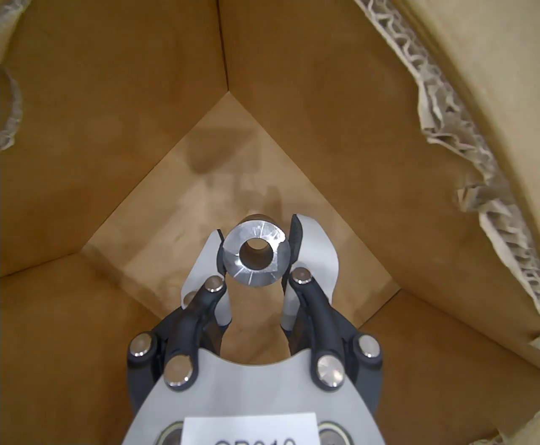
- The short metal cylinder width? Measure in inches. Leave out the unit.
= 1.4
